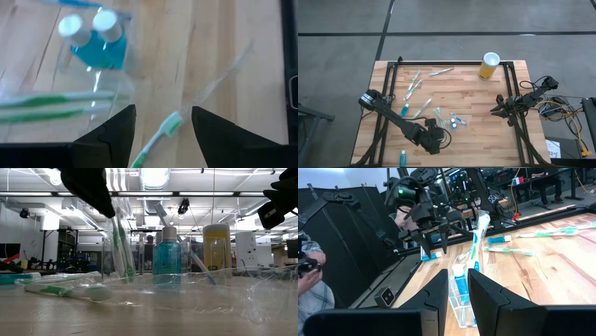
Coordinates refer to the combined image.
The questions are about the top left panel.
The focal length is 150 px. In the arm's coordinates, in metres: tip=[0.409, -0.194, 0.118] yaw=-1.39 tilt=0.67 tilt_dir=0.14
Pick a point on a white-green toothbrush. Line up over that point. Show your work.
White-green toothbrush: at (165, 130)
Going straight down, the gripper lands at: (155, 122)
Error right in the picture: about 0.013 m
Error up in the picture: about -0.011 m
Picture right, in the arm's axes = (cos(yaw), sin(yaw)) = (cos(-1.39), sin(-1.39)) = (0.180, -0.984)
Picture up, in the arm's axes = (-sin(yaw), cos(yaw)) = (0.984, 0.180)
Move = error right * picture right + error up * picture up = 0.013 * (0.180, -0.984) + (-0.011) * (0.984, 0.180) = (-0.008, -0.015) m
New position = tip + move = (0.409, -0.194) + (-0.008, -0.015) = (0.401, -0.209) m
Length of the move = sqrt((-0.008)^2 + (-0.015)^2) = 0.017 m
Lined up already (within 0.02 m)? 0.017 < 0.02, so yes
